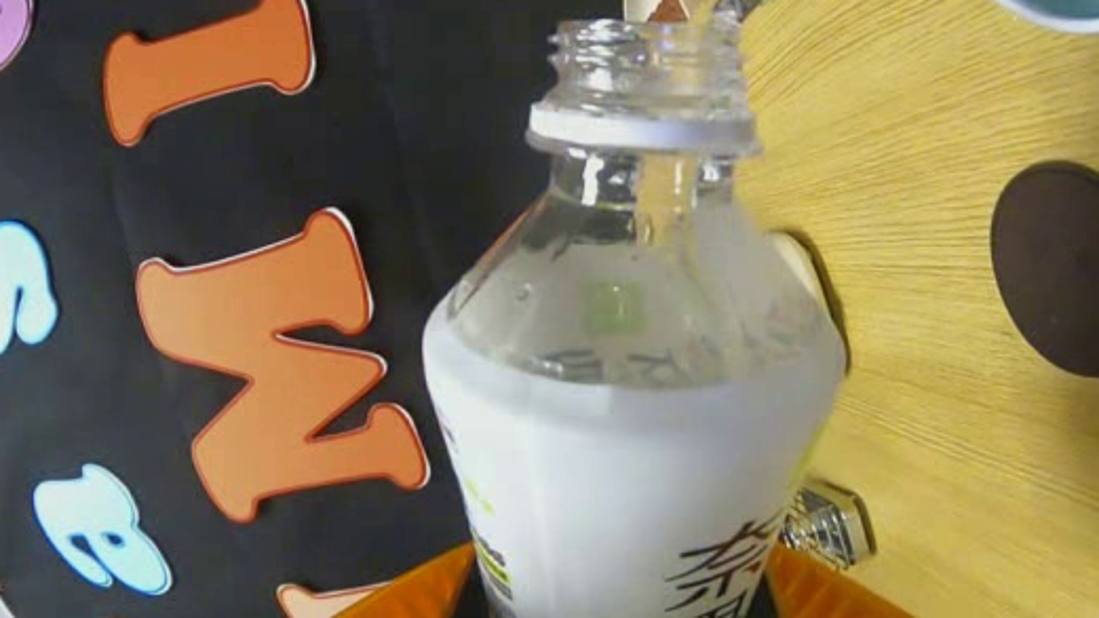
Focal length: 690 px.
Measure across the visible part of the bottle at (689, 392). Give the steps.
True size ≈ 5.6 cm
Endpoints: (446, 443), (847, 360)
Apparent size = √((847 − 446)² + (443 − 360)²) = 409 px
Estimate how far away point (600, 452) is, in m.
0.078
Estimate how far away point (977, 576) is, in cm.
35.6
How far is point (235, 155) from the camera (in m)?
0.726
